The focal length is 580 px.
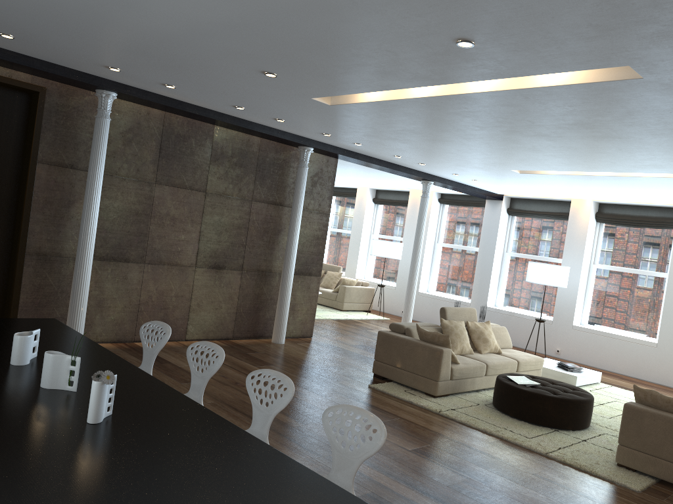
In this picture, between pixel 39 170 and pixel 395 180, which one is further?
pixel 395 180

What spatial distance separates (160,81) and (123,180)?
1490 mm

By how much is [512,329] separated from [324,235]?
476 centimetres

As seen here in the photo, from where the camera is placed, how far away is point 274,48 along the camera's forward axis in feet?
14.1

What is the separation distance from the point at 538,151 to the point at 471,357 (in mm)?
2705

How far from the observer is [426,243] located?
13.4 metres

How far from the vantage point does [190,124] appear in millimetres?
7451

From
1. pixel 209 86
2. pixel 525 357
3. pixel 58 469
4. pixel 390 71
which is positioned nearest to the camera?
pixel 58 469

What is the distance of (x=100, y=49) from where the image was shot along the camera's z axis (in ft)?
16.6

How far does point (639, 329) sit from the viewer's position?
10.3m

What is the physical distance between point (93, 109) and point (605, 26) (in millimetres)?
5470

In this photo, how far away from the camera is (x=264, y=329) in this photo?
28.5 ft

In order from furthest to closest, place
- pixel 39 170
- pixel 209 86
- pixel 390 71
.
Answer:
pixel 39 170 → pixel 209 86 → pixel 390 71

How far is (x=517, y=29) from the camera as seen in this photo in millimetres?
3297

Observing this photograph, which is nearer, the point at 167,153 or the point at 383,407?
the point at 383,407

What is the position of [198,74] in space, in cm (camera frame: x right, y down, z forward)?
(-129, -166, 545)

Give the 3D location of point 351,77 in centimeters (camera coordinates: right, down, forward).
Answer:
(13, -144, 478)

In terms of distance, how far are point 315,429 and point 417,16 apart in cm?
342

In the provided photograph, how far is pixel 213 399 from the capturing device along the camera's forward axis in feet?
18.0

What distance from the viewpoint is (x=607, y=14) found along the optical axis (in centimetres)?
295

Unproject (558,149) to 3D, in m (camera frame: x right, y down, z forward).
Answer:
(2.48, -1.14, 6.53)

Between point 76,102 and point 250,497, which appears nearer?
point 250,497

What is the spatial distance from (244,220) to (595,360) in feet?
22.3
